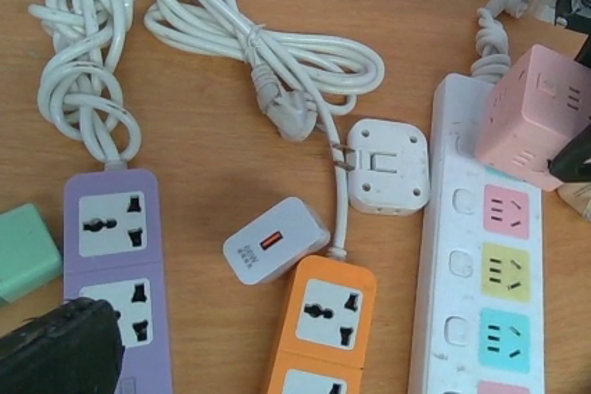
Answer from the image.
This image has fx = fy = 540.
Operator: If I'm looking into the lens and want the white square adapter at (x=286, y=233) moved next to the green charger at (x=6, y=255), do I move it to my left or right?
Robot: right
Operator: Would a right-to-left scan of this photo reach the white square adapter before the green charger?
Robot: yes
